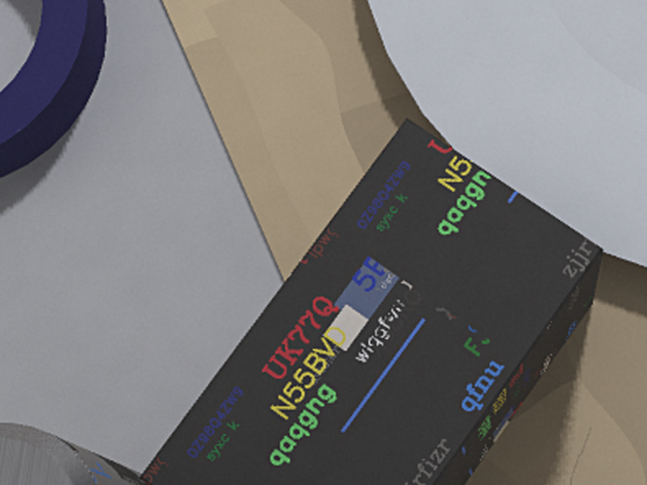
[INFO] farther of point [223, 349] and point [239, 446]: point [223, 349]
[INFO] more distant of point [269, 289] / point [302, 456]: point [269, 289]
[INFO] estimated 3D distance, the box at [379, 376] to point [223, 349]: 3.8 inches
